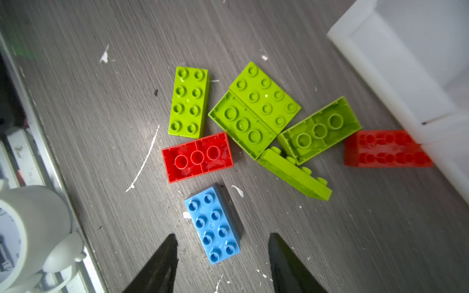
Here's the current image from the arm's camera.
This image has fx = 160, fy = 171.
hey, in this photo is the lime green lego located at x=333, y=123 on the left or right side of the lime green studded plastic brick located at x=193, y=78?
right
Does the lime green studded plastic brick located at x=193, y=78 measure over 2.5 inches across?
no
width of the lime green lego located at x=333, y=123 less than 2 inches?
yes
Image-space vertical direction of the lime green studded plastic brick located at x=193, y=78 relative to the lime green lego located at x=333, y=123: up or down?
up
